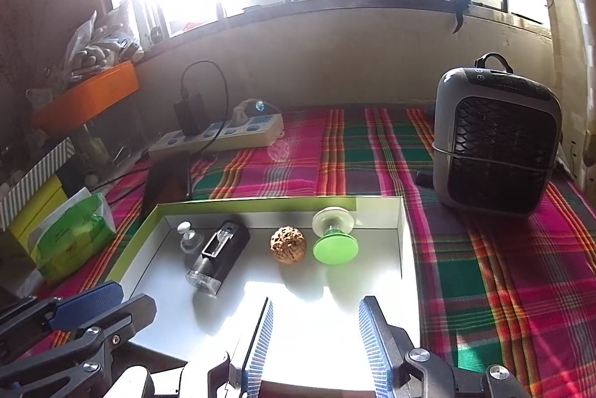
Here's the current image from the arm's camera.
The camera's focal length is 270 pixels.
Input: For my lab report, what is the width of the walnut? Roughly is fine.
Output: ~29 millimeters.
